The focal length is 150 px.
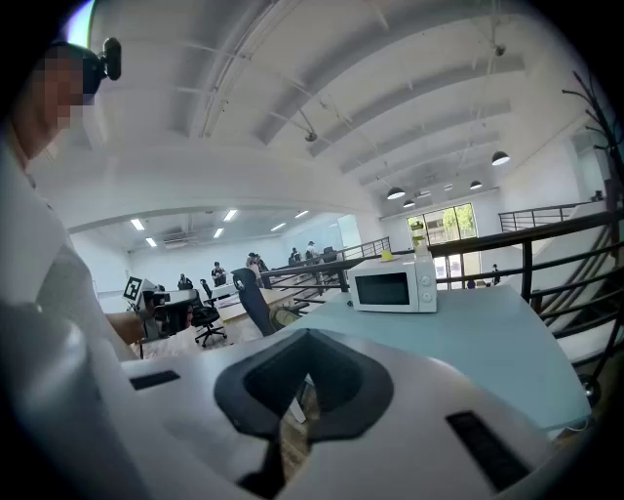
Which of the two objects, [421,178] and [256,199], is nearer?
[256,199]

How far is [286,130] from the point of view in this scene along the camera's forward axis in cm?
243.8

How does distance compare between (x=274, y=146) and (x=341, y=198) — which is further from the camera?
(x=341, y=198)

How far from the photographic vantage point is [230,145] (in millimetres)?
2064

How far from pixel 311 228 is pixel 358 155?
10.213 ft

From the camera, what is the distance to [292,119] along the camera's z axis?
2.14 metres

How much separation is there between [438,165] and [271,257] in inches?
309.01

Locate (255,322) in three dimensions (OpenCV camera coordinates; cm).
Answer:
(-38.3, 45.8, 91.7)

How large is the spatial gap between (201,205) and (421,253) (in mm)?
2519

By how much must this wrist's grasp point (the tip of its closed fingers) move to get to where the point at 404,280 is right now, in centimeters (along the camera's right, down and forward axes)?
(42.7, 6.3, 50.0)

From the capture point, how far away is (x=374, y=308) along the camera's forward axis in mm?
727

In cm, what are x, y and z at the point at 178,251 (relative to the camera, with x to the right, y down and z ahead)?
(-518.7, -15.1, 458.6)

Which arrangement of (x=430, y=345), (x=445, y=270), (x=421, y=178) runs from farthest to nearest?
1. (x=445, y=270)
2. (x=421, y=178)
3. (x=430, y=345)

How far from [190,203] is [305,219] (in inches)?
174.51

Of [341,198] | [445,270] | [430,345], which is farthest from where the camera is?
[445,270]

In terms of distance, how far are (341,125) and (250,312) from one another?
3.93 meters

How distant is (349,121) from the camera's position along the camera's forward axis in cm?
256.8

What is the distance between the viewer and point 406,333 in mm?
489

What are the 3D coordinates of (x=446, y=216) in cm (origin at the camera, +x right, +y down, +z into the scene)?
(600.4, -175.1, 516.2)

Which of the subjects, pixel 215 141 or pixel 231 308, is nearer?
pixel 231 308

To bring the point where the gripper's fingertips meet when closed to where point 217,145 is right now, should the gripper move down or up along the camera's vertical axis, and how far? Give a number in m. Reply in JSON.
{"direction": "up", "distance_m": 1.952}

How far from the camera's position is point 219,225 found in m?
5.48

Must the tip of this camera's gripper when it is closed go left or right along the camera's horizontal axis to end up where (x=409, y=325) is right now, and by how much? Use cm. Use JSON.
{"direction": "right", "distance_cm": 42.5}

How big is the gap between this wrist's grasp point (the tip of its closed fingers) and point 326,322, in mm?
749

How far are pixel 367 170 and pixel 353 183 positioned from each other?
2.287 ft

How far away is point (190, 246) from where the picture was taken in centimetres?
490.3

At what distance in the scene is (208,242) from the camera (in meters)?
5.38
